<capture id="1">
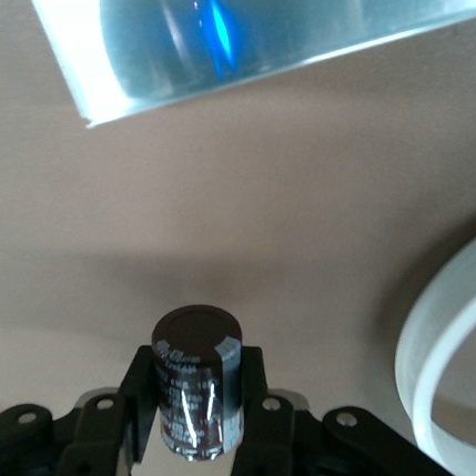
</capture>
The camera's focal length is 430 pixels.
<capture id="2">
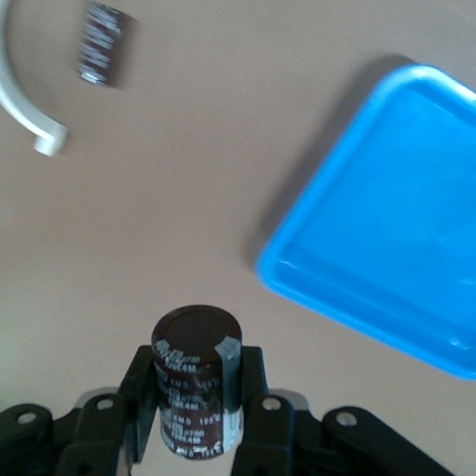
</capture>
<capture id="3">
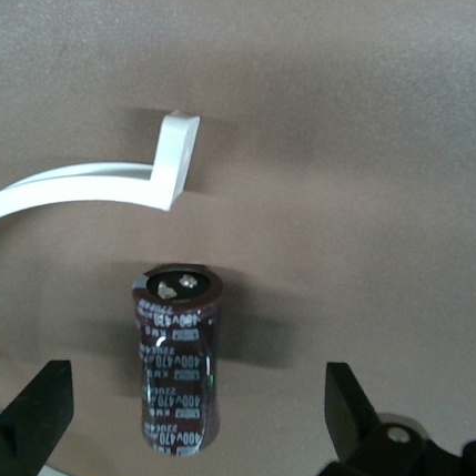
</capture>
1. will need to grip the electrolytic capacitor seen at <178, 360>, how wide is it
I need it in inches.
Just about 0.9 inches.
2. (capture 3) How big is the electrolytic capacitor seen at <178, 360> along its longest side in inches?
I make the electrolytic capacitor seen at <178, 360> about 2.6 inches.
